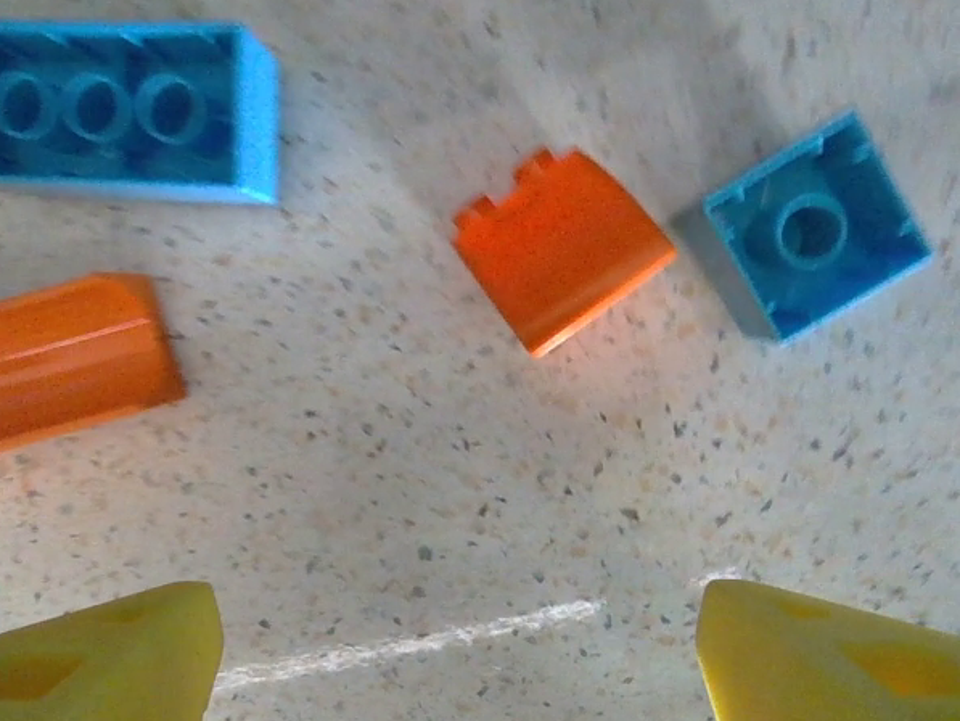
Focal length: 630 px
Q1. Which way should a virtual pan shift the view, left or right, so that the light blue plastic brick located at (126, 111) drifts toward the edge?
A: left
B: right
A1. B: right

Q2. Which way would a fan aimed from the light blue plastic brick located at (126, 111) at the orange brick located at (568, 243) push the air, right or left as seen by the camera?
A: left
B: right
A2. B: right

